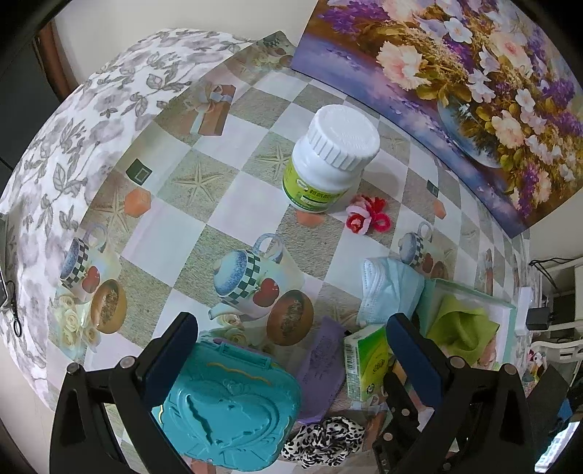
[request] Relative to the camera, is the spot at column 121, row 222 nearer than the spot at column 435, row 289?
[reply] Yes.
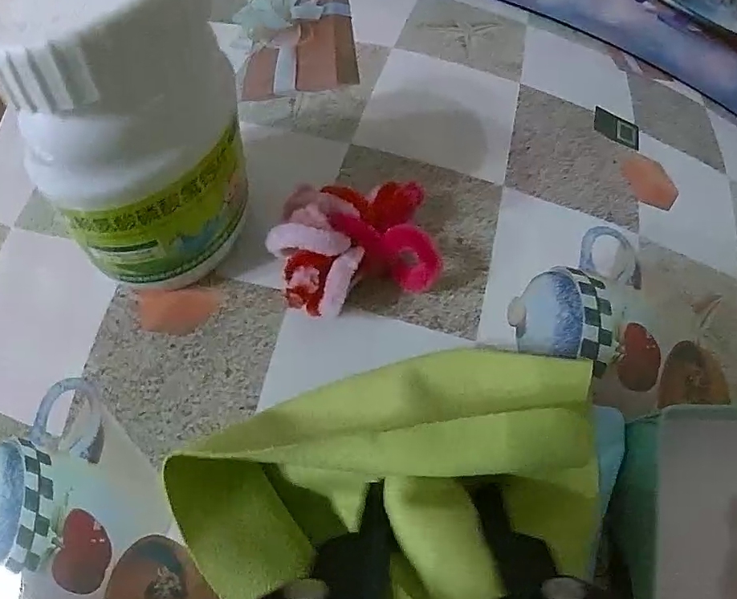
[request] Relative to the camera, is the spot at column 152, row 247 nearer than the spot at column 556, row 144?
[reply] Yes.
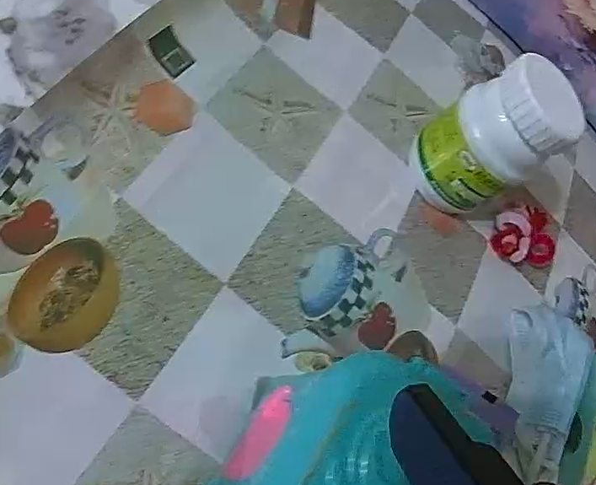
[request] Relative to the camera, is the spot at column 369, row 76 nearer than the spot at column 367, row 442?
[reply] No.
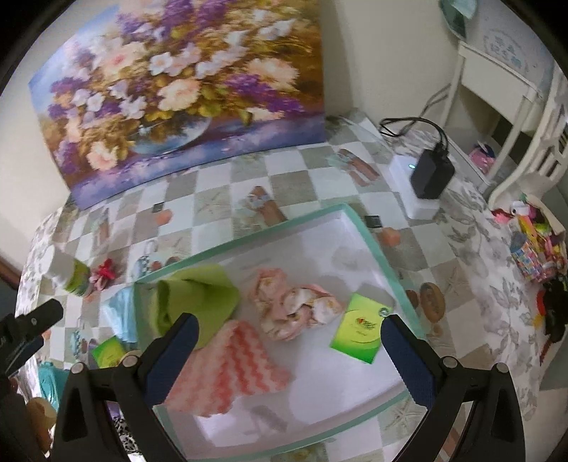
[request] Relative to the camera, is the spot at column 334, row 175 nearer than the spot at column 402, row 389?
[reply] No.
